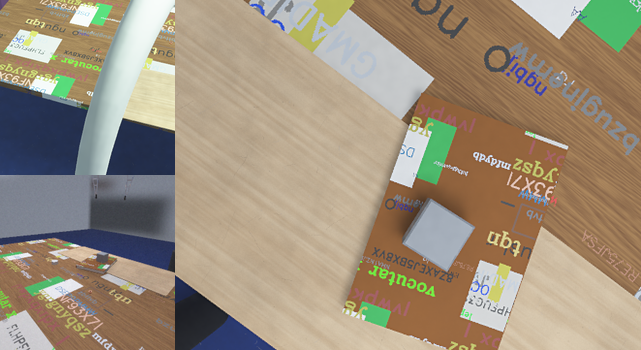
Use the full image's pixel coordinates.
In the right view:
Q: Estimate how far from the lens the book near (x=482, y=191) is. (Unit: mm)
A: 383 mm
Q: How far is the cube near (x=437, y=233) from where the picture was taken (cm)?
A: 34 cm
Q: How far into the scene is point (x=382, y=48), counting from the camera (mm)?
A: 401 mm
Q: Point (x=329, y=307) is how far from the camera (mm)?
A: 392 mm
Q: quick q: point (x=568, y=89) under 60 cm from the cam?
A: yes
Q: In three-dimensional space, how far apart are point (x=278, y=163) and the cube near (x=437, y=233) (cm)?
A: 14 cm
